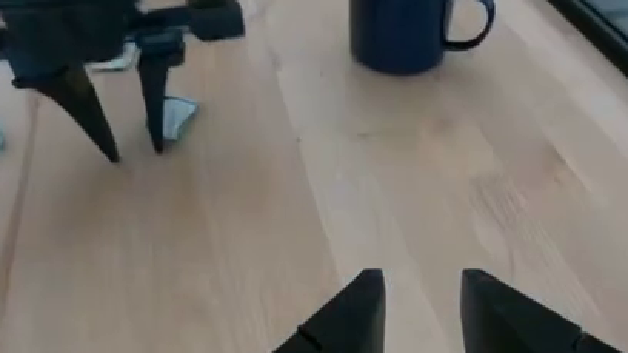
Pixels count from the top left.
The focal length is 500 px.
Next, the distance between the spot at pixel (391, 10) and the spot at pixel (624, 50). I need it in metres. Number only. -> 0.220
Estimate the distance that separates the spot at pixel (108, 327) and the spot at pixel (356, 57). I need it in metres. Number only. -> 0.291
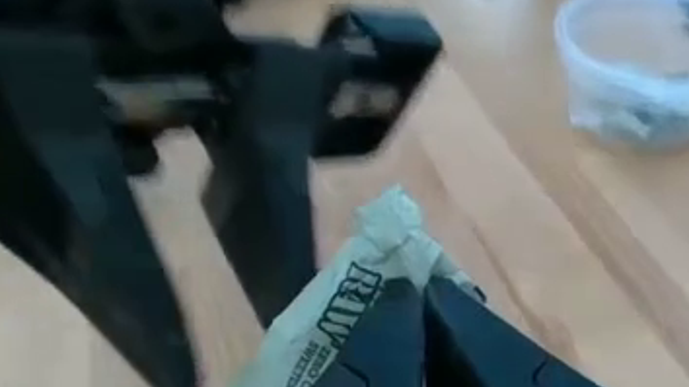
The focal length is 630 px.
Next, the distance between the spot at pixel (240, 67) and the spot at pixel (458, 109). I need it in metres. Number only. -> 0.237
Estimate the distance that separates the spot at pixel (218, 170) and the spot at pixel (252, 181). I need it in metres. Number only. -> 0.024
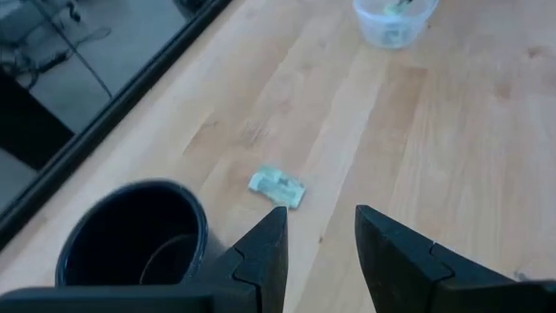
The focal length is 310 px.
Next, the distance between the spot at pixel (264, 178) and the spot at pixel (377, 82). I need it in metres. Number only. -> 0.191
Estimate the distance that separates the spot at pixel (165, 269) and the spot at pixel (175, 148). I need it in metres. Number only. -> 0.141
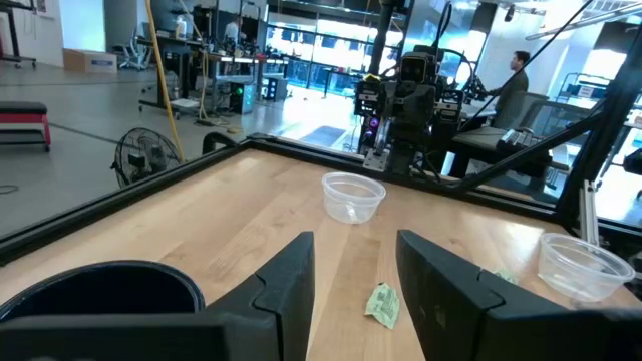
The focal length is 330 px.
Next, the distance between the spot at pixel (31, 251) and the spot at pixel (53, 177). I need it in metres. Number only. -> 2.480
Estimate the distance that separates the spot at pixel (203, 230) and the spot at pixel (256, 50). I need it in metres. Number only. -> 4.686
